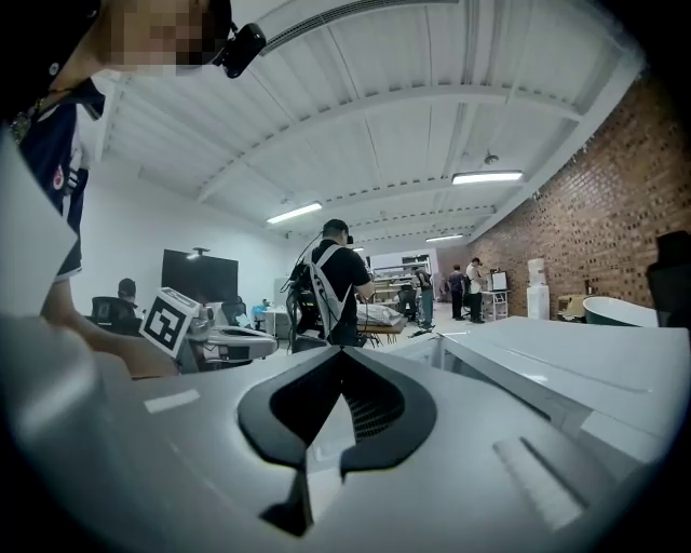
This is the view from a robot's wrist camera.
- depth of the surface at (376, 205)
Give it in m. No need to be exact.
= 3.45
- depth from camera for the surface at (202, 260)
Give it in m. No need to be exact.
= 2.01
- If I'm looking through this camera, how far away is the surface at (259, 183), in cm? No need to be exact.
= 237
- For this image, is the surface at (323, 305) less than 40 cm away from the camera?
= Nope.
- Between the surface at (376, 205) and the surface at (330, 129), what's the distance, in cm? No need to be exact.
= 209
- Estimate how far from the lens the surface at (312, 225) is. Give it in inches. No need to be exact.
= 166
